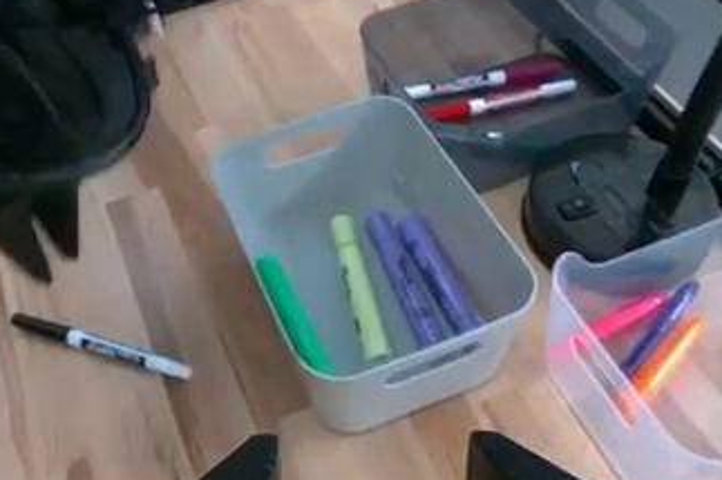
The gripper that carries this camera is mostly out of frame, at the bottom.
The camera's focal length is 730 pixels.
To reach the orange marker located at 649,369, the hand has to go right.
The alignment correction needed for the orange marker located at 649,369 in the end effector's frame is 19 centimeters to the right and 12 centimeters down.
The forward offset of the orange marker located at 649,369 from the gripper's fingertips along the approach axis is 31 centimeters.
